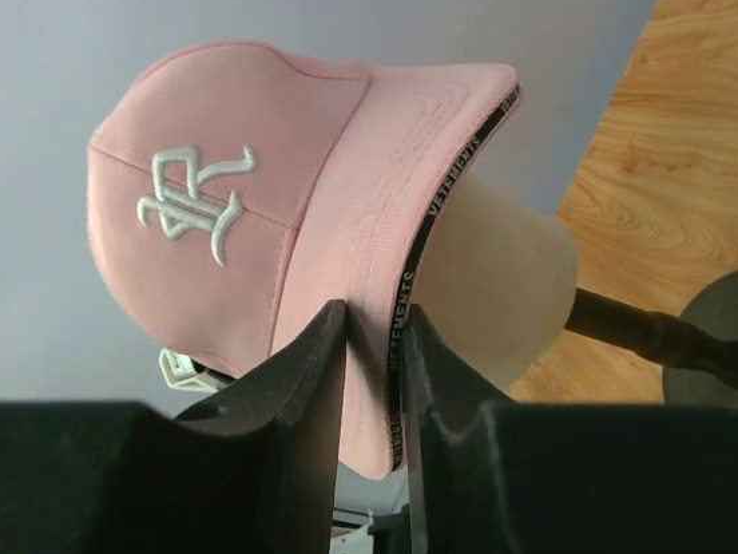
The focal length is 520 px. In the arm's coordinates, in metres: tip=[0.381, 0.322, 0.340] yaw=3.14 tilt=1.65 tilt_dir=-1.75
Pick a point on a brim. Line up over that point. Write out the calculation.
Brim: pixel (375, 264)
Spot straight below the gripper: (376, 315)
Error right in the image ≈ 0.019 m
Error up in the image ≈ -0.002 m
Image right, in the arm's axes = (cos(yaw), sin(yaw)) = (cos(3.14), sin(3.14)) = (-1.000, 0.002)
Image up, in the arm's axes = (-sin(yaw), cos(yaw)) = (-0.002, -1.000)
Move = error right · image right + error up · image up = 0.019 · (-1.000, 0.002) + (-0.002) · (-0.002, -1.000) = (-0.019, 0.002) m
Target = tip + move = (0.381, 0.322) + (-0.019, 0.002) = (0.362, 0.324) m
Distance to move = √((-0.019)² + 0.002²) = 0.019 m
Lined up to begin with (within 0.02 m)? 0.019 < 0.02, so yes
